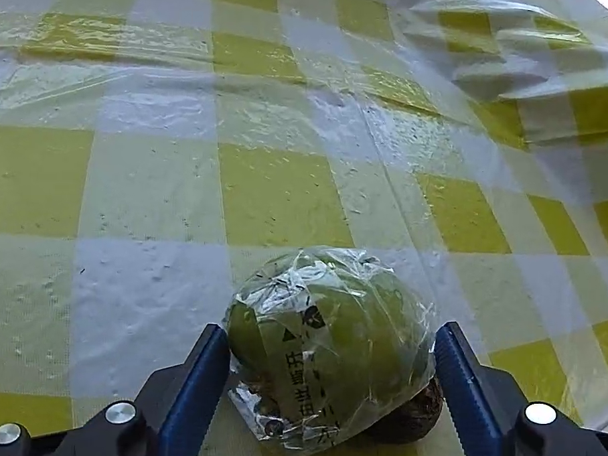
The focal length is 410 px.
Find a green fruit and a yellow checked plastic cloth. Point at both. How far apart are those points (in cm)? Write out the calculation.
Green fruit: pixel (330, 341), depth ≈ 9.9 cm
Yellow checked plastic cloth: pixel (114, 50), depth ≈ 18.8 cm
Gap in the image plane ≈ 17.4 cm
Depth gap = 18.8 - 9.9 = 8.9 cm
Total distance = √(gap in the image plane² + depth gap²) = √(17.4² + 8.9²) = 19.5 cm
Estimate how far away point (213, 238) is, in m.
0.15
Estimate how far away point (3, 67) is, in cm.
14.7
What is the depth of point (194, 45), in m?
0.22
